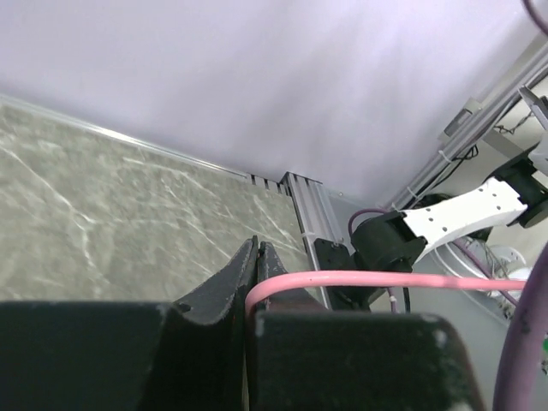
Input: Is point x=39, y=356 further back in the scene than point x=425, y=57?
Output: No
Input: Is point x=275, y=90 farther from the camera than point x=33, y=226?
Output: Yes
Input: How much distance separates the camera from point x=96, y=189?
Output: 44.5 centimeters
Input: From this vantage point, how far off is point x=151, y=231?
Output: 43.9 centimeters
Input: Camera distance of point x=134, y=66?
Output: 53.6 centimeters
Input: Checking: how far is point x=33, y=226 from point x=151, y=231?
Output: 12.9 centimeters
